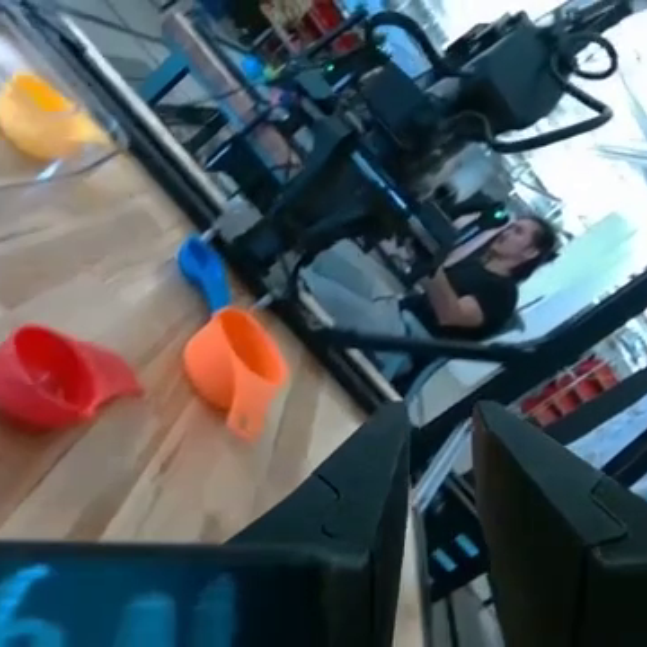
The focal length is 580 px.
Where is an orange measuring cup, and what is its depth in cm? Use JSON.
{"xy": [232, 356], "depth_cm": 48.1}
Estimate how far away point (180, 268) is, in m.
0.619
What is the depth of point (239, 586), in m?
0.036
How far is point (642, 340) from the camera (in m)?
4.659
